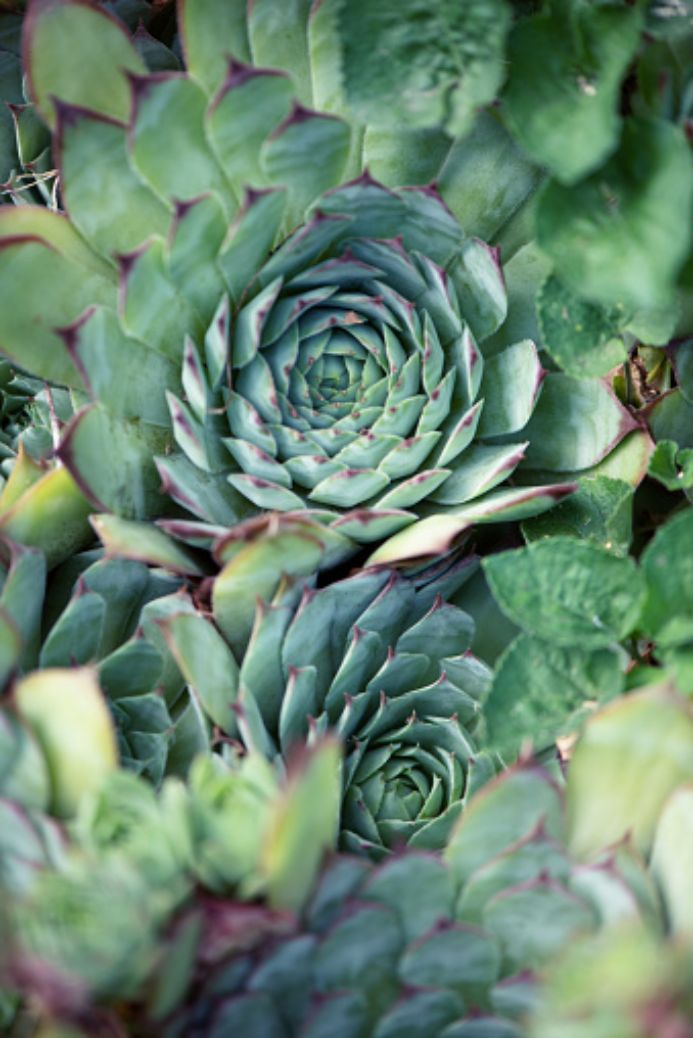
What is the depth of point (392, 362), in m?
0.418
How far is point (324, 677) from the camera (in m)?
0.413
